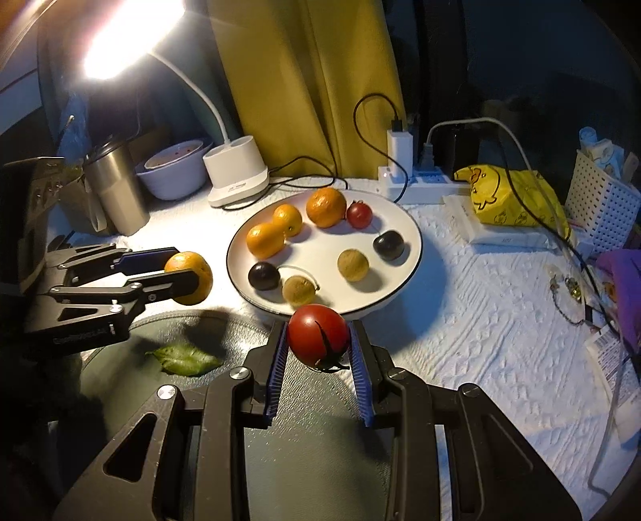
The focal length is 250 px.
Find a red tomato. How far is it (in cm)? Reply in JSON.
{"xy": [317, 335], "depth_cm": 10.4}
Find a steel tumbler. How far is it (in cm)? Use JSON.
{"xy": [116, 192], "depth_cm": 28.2}
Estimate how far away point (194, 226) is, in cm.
32.5
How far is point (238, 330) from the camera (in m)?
0.189
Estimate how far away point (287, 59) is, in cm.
23.9
